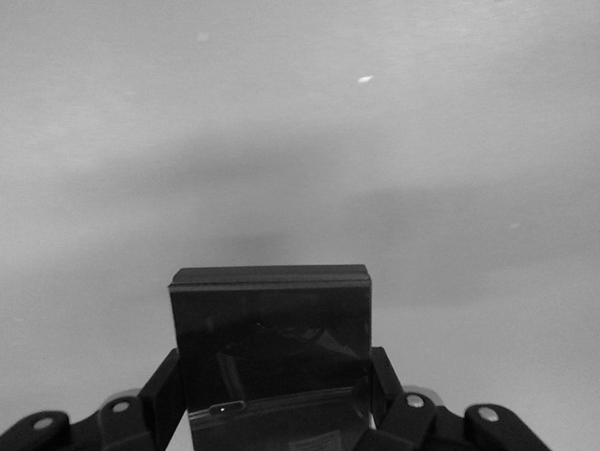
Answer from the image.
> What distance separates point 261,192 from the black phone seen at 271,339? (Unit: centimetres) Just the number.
12.7
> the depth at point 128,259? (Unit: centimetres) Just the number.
26.4
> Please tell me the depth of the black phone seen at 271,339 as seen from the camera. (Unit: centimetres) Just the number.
13.4
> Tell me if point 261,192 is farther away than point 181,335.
yes
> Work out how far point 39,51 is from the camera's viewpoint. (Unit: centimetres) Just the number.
21.9
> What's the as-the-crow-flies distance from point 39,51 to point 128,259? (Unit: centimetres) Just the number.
14.2
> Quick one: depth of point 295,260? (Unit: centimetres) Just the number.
25.7
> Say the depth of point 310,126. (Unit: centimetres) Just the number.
22.6
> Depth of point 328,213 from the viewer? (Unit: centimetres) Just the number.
24.4
